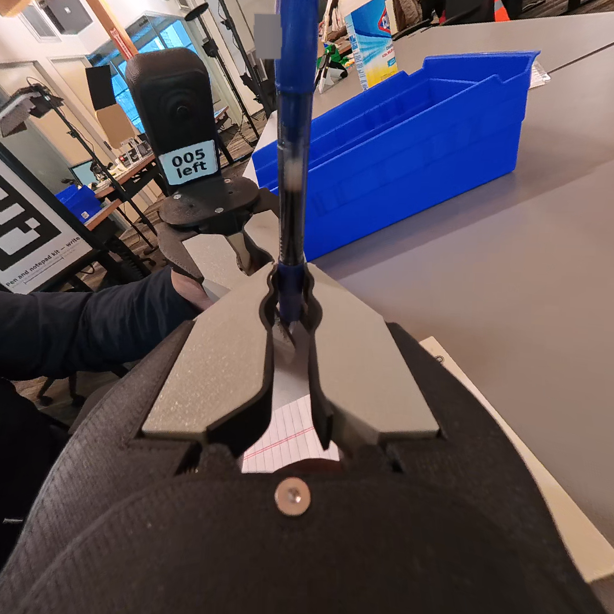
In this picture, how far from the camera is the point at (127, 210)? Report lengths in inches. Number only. 171.0
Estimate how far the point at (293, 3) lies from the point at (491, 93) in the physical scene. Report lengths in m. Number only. 0.281
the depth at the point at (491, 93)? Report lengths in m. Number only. 0.259
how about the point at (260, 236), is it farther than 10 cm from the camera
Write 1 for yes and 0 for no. 1
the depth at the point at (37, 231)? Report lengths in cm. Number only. 64.5
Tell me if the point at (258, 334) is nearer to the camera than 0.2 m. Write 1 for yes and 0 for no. 1
